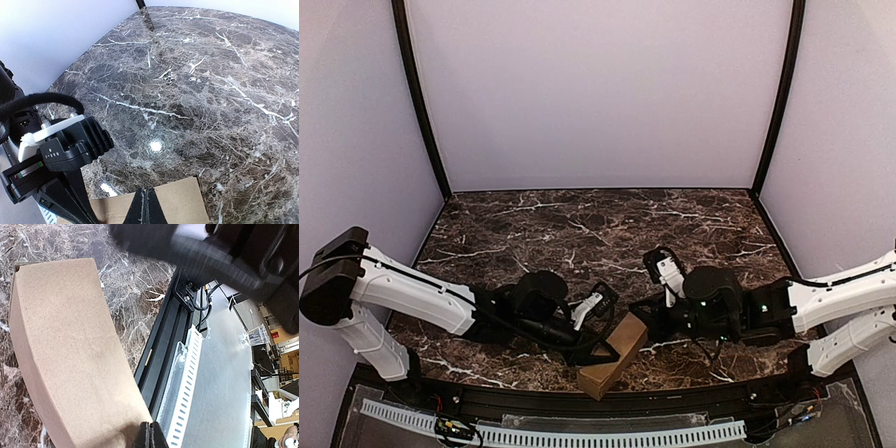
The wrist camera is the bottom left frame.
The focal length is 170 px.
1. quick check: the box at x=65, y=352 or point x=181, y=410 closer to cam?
The box at x=65, y=352
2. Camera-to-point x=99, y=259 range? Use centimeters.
~23.6 cm
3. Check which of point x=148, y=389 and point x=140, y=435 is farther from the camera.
Point x=148, y=389
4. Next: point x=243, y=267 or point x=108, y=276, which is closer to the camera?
Point x=243, y=267
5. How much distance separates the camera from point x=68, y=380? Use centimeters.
~7.5 cm
